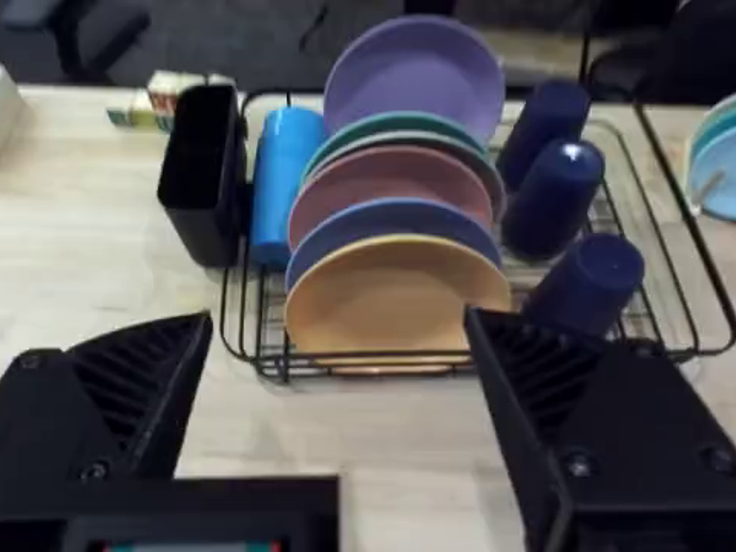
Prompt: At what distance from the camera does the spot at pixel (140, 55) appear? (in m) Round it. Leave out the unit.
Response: 2.05

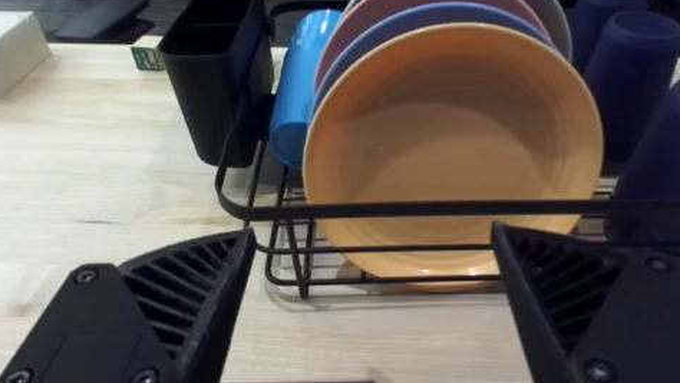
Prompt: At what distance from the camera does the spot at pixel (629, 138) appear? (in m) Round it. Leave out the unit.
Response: 0.41

